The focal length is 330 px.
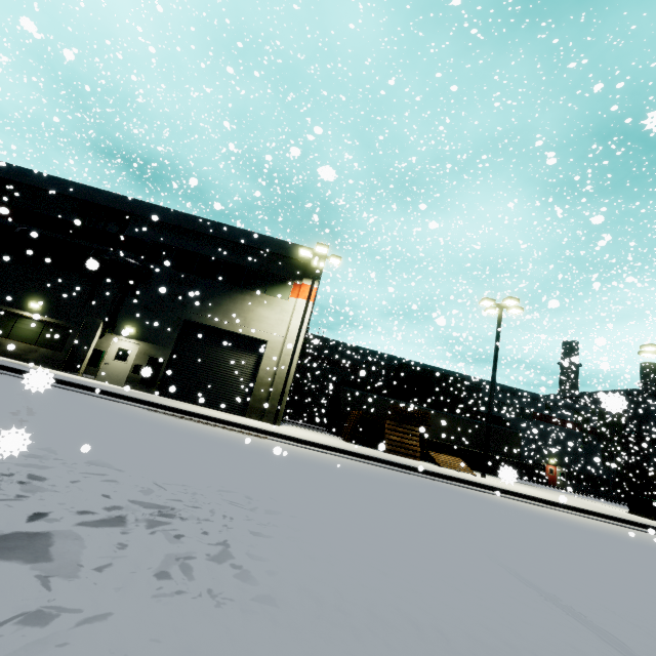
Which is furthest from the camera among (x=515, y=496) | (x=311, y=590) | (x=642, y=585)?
(x=515, y=496)

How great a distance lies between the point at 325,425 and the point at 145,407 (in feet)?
99.7

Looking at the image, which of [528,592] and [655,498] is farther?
[655,498]

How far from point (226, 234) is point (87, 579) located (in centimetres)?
2066

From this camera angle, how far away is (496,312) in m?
20.5

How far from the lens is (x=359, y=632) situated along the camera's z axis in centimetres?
185

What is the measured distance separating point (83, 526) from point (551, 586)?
14.6ft

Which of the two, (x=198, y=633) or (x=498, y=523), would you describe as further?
(x=498, y=523)

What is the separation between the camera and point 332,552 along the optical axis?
2.89 m

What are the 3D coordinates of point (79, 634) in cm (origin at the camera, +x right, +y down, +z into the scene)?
(-103, 127, 136)

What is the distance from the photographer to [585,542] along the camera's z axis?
22.3 feet

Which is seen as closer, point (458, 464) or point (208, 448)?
point (208, 448)

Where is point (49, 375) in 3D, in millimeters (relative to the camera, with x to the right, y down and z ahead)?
(-2083, 357, 2455)

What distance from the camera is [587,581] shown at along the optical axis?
13.2 feet

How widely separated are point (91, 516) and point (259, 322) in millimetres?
17353

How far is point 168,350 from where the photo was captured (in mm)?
18562

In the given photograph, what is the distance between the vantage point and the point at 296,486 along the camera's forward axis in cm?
518

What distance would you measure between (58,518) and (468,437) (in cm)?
2805

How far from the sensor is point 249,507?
11.7ft

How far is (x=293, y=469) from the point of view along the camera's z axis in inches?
261

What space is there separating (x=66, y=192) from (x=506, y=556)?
26.4 metres

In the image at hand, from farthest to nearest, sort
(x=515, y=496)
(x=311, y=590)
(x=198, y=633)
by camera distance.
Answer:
(x=515, y=496), (x=311, y=590), (x=198, y=633)

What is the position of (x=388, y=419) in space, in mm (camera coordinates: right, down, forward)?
(3542, 5327, 19047)
